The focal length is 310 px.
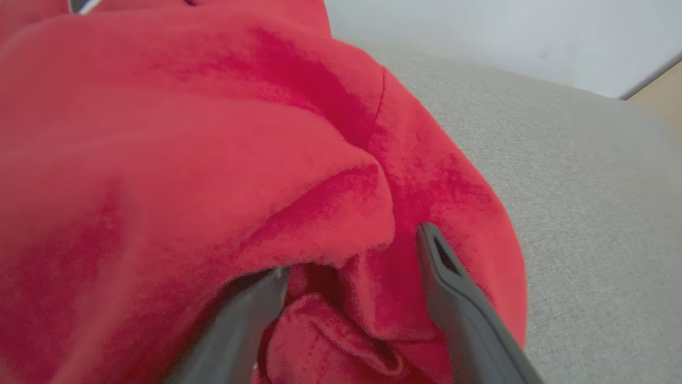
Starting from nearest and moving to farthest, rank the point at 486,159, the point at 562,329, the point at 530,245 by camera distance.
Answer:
the point at 562,329, the point at 530,245, the point at 486,159

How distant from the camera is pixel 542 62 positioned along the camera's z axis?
1.887ft

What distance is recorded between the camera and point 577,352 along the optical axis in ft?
0.532

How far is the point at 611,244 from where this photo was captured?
21.9 cm

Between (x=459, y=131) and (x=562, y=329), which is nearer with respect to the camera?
(x=562, y=329)

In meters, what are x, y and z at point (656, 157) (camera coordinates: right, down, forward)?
(0.366, -0.041, 0.330)

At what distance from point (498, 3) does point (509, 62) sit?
0.149 metres

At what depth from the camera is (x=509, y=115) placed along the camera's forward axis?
0.907 feet

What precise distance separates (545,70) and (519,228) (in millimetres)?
565

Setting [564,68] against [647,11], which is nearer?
[647,11]

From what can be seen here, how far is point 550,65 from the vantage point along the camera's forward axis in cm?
58.3

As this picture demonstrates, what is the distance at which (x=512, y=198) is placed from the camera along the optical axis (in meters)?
0.211

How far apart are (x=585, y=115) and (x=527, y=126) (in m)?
0.124

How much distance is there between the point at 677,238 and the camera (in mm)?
251

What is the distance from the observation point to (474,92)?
0.925 ft

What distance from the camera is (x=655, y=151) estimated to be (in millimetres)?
339

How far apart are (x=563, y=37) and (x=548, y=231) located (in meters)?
0.494

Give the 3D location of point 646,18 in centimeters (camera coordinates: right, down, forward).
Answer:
(53.6, -30.8, 50.5)

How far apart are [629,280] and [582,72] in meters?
0.580

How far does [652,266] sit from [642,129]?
245 millimetres

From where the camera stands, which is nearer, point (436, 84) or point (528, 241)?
point (528, 241)

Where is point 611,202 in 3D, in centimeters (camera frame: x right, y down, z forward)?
(23.3, 0.9, 24.9)

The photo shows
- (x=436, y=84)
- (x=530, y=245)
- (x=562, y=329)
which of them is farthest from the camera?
(x=436, y=84)
